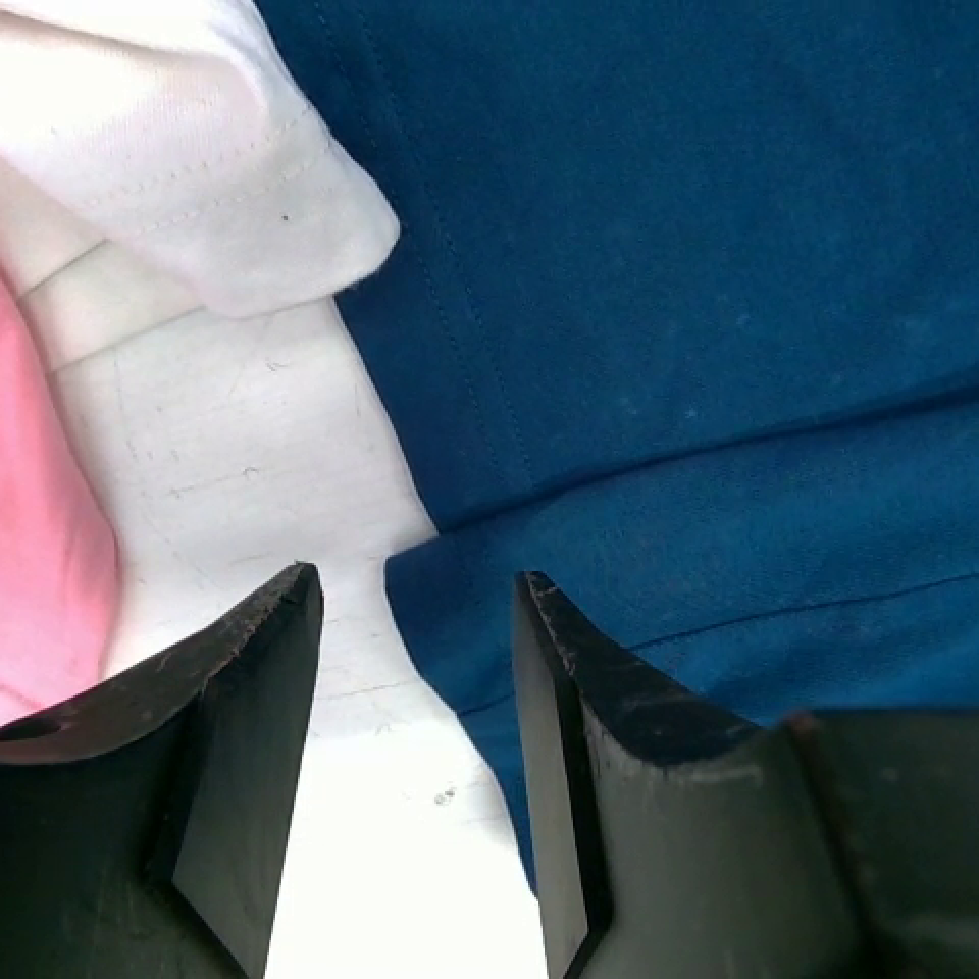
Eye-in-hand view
> Does moving the navy cloth at pixel column 731, row 331 to the image centre require decreasing its x-coordinate?
[A] yes
[B] no
[A] yes
> If one arm comes in from the left edge of the photo and another from the right, which arm is farther from the navy cloth at pixel column 731, row 331, left or right?
[A] right
[B] left
[B] left
